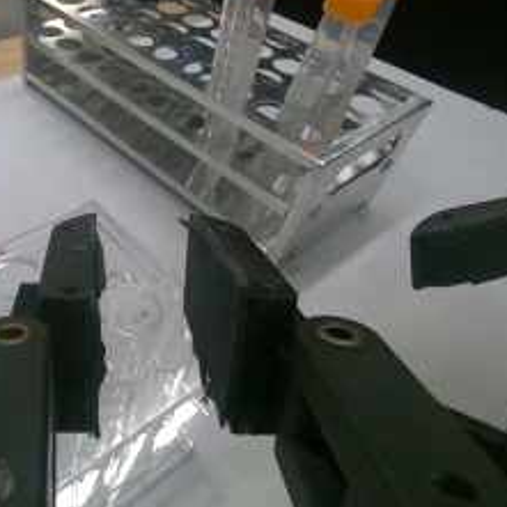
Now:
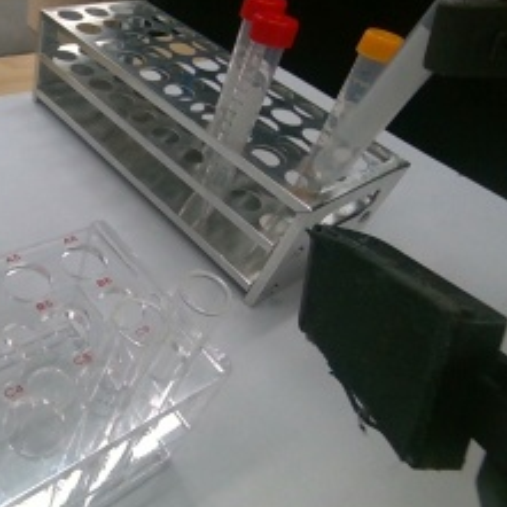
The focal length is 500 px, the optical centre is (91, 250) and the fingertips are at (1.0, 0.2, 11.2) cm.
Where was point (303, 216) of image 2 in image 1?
[315, 173]
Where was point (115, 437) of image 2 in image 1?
[129, 431]
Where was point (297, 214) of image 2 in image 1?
[308, 171]
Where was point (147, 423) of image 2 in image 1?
[163, 413]
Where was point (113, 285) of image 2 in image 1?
[110, 271]
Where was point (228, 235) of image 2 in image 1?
[239, 202]
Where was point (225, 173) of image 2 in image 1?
[229, 135]
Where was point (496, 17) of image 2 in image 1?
out of view
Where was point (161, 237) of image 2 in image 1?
[167, 212]
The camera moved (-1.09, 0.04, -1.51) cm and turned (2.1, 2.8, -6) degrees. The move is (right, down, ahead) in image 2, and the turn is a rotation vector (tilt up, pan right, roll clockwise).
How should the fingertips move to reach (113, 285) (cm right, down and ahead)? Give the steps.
Same point in image 1: (110, 271)
Lens distortion: small
With the camera's turn undone = (110, 271) rotated by (-2.1, -2.8, 6) degrees = (82, 290)
Parallax in x = 82 − 113 = -31 px
Pixels from centre = 82 − 91 = -9 px
Depth = (focal length × move right − pixels from centre × move ahead) ÷ parallax = (500 × (-1.09) − (-9) × (-1.51)) ÷ (-31) = (-545 − 13.59) ÷ (-31) = -558.59 ÷ (-31) = 18.0 cm
Right of the camera = (x − centre x) × depth ÷ focal length = (113 − 91) × 18.0 ÷ 500 = 0.8 cm
Down from the camera = (y − centre y) × depth ÷ focal length = (285 − 250) × 18.0 ÷ 500 = 1.3 cm
From the fingertips = (right, down, depth) − fingertips = (0.8, 1.3, 18.0) − (1.0, 0.2, 11.2) = (-0.2, 1.1, 6.8) cm
Would closing now pinch that exact spot? no
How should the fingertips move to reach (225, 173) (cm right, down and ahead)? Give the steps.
Same point in image 1: (229, 135)
Lens distortion: small
With the camera's turn undone = (229, 135) rotated by (-2.1, -2.8, 6) degrees = (212, 169)
Parallax in x = 212 − 225 = -13 px
Pixels from centre = 212 − 91 = 121 px
Depth = (focal length × move right − pixels from centre × move ahead) ÷ parallax = (500 × (-1.09) − 121 × (-1.51)) ÷ (-13) = (-545 − (-182.71)) ÷ (-13) = -362.29 ÷ (-13) = 27.9 cm
Right of the camera = (x − centre x) × depth ÷ focal length = (225 − 91) × 27.9 ÷ 500 = 7.5 cm
Down from the camera = (y − centre y) × depth ÷ focal length = (173 − 250) × 27.9 ÷ 500 = -4.3 cm
From the fingertips = (right, down, depth) − fingertips = (7.5, -4.3, 27.9) − (1.0, 0.2, 11.2) = (6.5, -4.5, 16.7) cm
Would closing now pinch that exact spot? no
